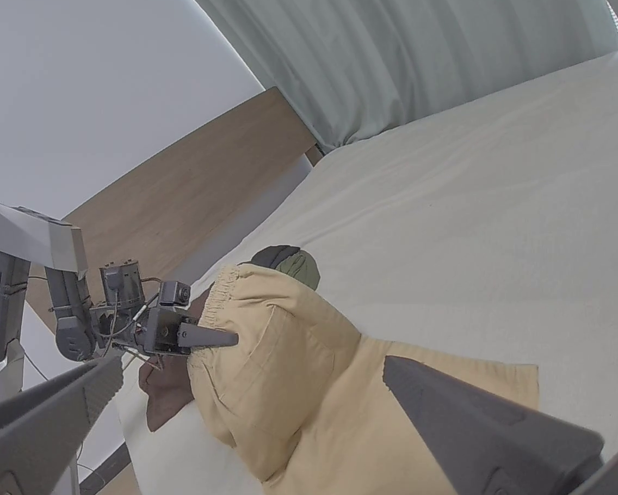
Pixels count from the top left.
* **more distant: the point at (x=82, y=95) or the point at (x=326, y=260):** point at (x=82, y=95)
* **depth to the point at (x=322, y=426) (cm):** 29.4
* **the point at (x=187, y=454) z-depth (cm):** 37.0
